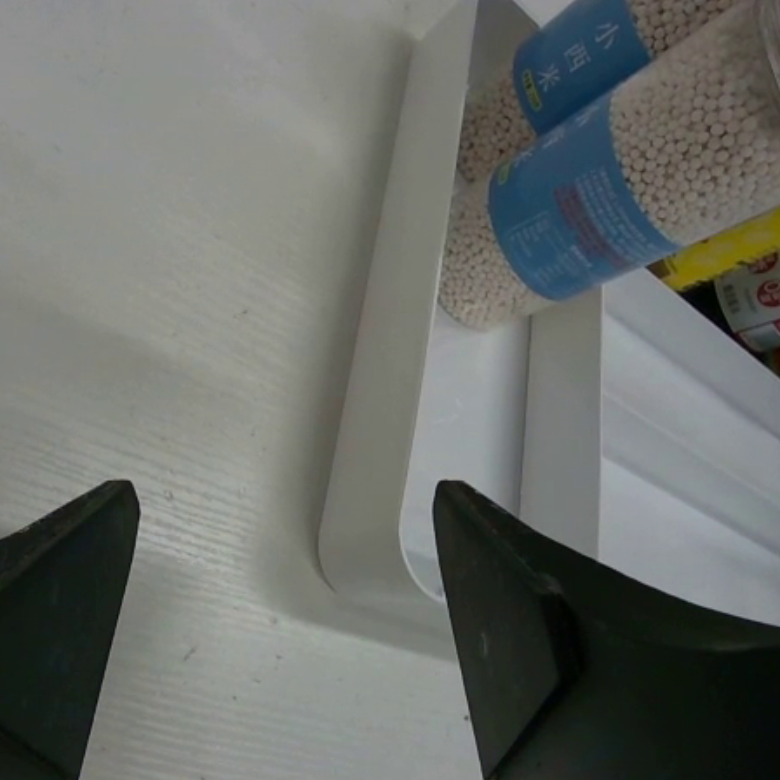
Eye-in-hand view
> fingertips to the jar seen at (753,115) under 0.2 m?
Yes
